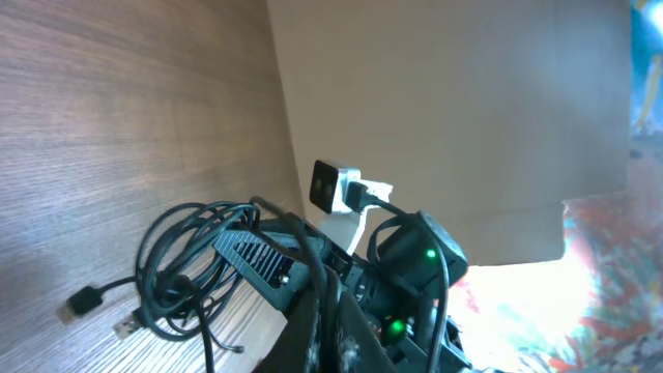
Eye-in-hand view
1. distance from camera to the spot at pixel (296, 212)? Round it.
The camera is 86 centimeters from the spot at pixel (296, 212).
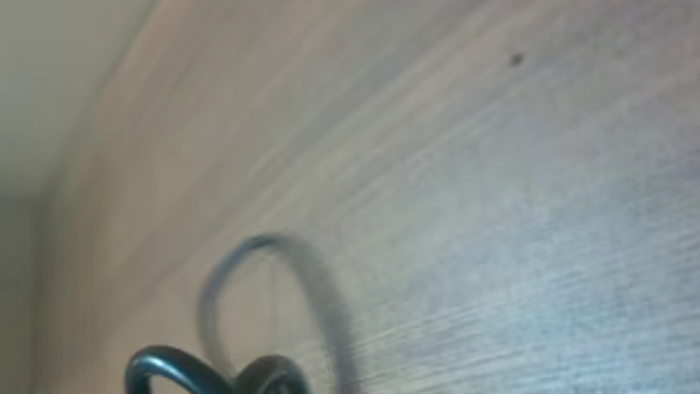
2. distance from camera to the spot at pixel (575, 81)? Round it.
The camera is 28 centimeters from the spot at pixel (575, 81).
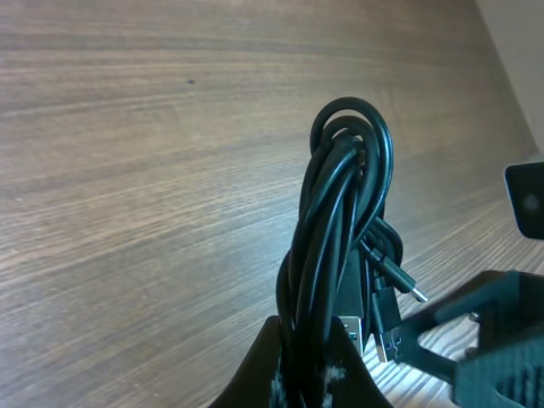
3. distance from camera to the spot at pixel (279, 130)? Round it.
The camera is 37 centimeters from the spot at pixel (279, 130).
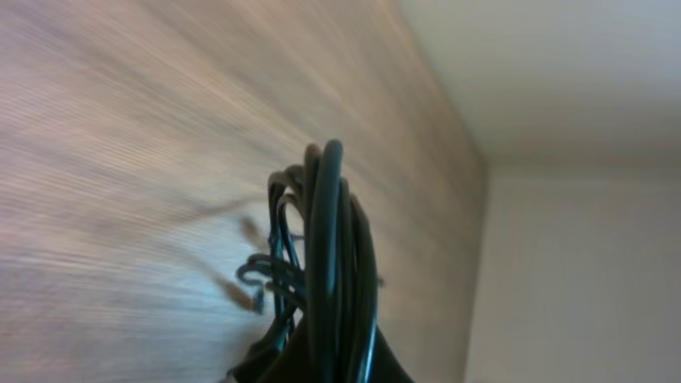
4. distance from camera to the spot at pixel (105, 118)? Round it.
The camera is 19 centimeters from the spot at pixel (105, 118).
